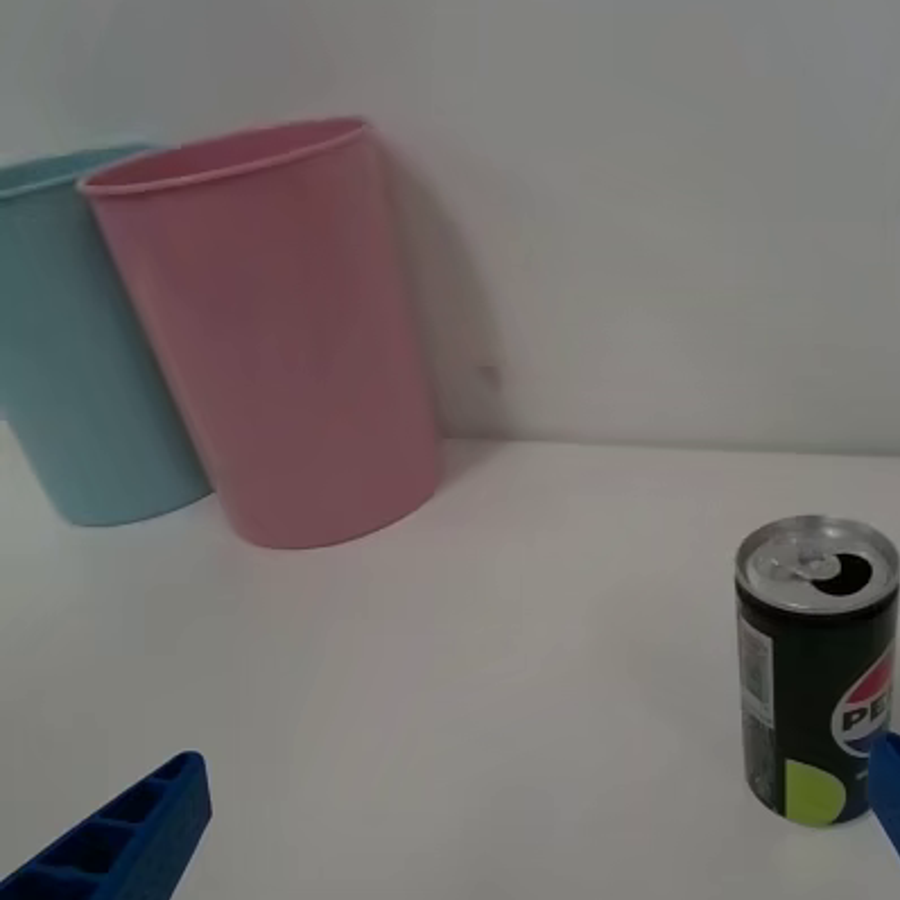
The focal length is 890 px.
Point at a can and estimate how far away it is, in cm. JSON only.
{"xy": [815, 670], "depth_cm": 28.1}
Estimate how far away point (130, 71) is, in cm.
57.8
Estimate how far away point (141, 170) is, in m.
0.526
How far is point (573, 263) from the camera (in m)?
0.541
